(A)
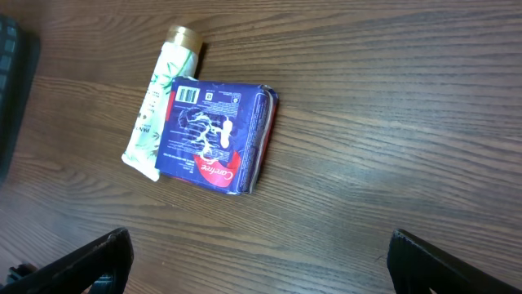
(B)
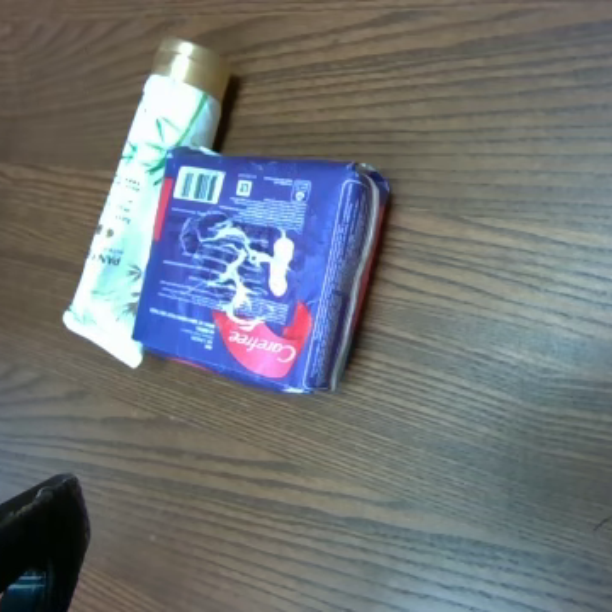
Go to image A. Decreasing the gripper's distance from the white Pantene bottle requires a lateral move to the left.
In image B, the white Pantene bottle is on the left.
